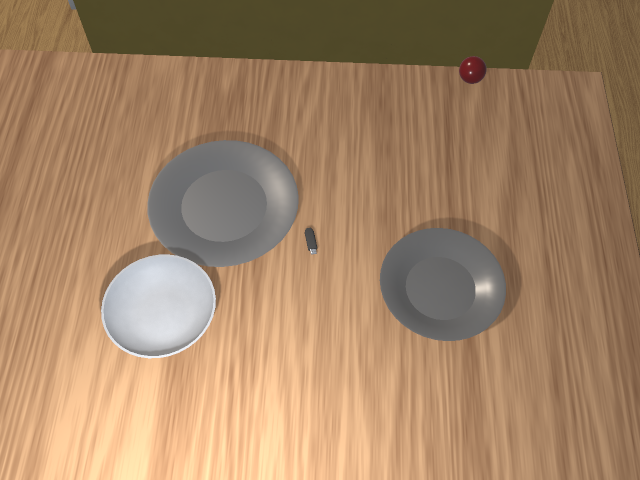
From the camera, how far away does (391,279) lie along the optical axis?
93.9cm

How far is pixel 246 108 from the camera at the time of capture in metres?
1.101

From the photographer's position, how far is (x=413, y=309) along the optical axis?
3.039ft

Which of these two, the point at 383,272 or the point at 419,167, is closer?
the point at 383,272

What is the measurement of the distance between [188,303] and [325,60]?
881mm

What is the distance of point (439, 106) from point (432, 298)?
13.26 inches

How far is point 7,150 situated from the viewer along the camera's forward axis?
1057 mm

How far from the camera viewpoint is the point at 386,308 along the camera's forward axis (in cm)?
93.3

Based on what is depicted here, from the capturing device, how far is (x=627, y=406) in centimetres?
87.0

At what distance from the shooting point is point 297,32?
155.9 cm

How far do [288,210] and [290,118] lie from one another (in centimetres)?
17.8

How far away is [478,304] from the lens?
92.9 cm

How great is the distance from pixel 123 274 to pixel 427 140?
1.606 feet

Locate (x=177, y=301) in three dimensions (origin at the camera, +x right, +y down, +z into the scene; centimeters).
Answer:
(-18.9, 8.1, 93.1)

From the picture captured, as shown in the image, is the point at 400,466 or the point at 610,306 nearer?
the point at 400,466

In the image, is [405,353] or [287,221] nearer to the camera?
[405,353]

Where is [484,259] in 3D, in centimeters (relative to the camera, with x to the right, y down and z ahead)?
(22.3, 2.6, 95.3)
